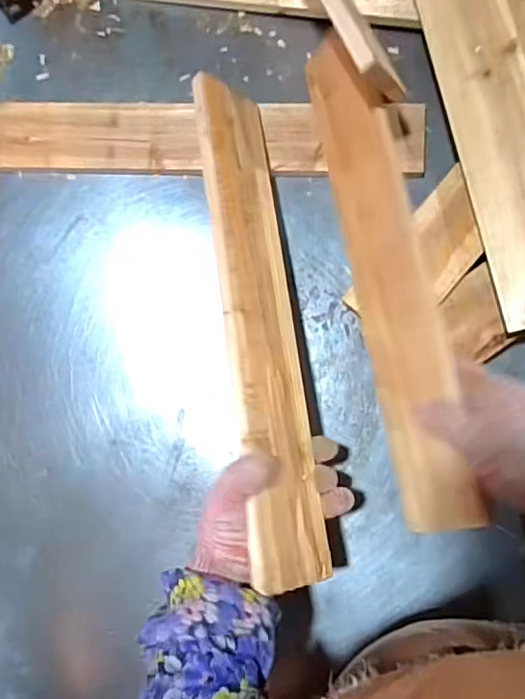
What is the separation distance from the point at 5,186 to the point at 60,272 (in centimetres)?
12.0

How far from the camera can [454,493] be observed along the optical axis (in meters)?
0.436

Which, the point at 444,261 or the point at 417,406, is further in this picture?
the point at 444,261

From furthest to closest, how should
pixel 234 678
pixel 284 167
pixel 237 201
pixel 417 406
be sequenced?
pixel 284 167, pixel 237 201, pixel 417 406, pixel 234 678

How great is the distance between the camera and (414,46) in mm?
599

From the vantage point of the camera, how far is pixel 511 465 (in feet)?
1.298

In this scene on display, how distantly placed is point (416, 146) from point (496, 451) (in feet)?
1.131

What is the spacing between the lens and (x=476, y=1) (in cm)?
53.7

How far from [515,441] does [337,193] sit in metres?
0.292

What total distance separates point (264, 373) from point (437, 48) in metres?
0.380

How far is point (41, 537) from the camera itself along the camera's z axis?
580 millimetres

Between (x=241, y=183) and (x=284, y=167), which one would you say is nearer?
(x=241, y=183)

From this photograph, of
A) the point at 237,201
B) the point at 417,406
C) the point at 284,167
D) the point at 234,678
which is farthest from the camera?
the point at 284,167

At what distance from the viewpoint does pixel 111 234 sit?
0.611 metres

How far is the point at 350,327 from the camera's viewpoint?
1.910 feet

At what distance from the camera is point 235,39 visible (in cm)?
62.1

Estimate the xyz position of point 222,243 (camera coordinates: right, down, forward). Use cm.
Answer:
(-3.6, -9.5, 48.2)

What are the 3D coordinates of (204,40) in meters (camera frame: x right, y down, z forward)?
(-0.067, -0.357, 0.624)

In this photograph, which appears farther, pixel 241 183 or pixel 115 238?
pixel 115 238

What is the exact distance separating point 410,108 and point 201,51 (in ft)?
0.817

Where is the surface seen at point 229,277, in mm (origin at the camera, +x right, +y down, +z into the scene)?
(-29, -64, 479)

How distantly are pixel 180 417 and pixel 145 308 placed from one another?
0.128m

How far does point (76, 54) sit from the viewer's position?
63.0cm
